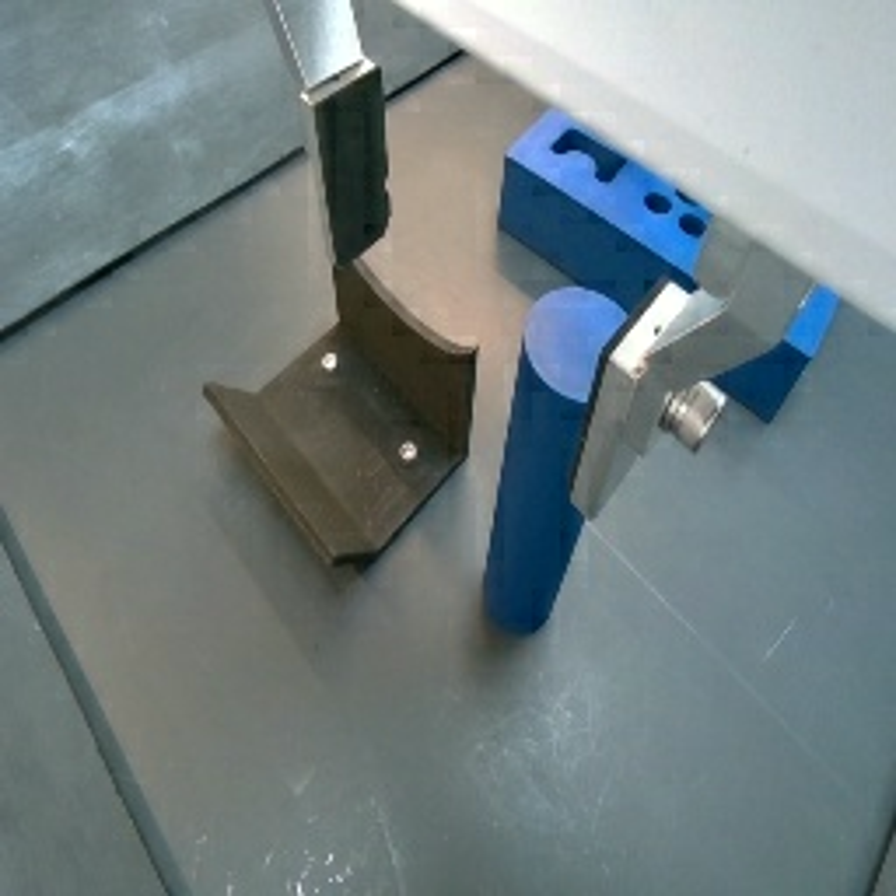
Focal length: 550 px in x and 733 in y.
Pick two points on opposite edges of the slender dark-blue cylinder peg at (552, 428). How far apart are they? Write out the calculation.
True size ≈ 15.2 cm
Opposite edges: (510, 630), (582, 287)
Size in pixels = √((582 - 510)² + (630 - 287)²) = 350 px
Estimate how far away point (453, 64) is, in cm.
55.4
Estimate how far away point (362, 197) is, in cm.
15.7
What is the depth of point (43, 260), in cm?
38.8
